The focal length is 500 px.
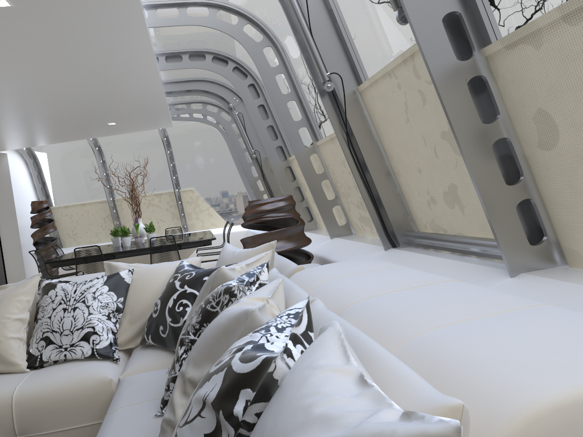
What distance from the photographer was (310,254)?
15.2ft

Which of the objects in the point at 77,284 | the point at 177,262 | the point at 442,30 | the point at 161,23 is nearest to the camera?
the point at 442,30

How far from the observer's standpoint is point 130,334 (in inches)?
113

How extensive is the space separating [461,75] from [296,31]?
175 cm

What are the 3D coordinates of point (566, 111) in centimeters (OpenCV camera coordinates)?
(103, -40, 189)

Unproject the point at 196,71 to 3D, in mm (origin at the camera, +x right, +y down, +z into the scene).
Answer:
(-1419, -2182, 7515)

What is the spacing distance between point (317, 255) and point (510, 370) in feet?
13.0

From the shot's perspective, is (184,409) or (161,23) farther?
(161,23)

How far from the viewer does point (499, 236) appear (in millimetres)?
2248

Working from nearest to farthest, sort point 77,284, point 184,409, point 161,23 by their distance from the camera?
point 184,409
point 77,284
point 161,23

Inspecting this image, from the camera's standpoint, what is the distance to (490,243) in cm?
266

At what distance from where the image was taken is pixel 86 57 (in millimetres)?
5153

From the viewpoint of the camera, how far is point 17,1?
12.2 feet

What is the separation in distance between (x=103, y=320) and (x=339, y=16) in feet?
8.28

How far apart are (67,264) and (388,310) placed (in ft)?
22.2

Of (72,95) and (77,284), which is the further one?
(72,95)

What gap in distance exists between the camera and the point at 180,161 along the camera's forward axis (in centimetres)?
1142

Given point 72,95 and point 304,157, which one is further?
point 72,95

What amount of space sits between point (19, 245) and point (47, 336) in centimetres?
905

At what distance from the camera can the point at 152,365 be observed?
251 cm

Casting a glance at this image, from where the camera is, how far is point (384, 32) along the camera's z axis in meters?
3.05

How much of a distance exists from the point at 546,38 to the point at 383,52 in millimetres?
1432

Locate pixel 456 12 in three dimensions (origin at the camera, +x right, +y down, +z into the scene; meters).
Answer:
(0.72, -0.90, 2.21)
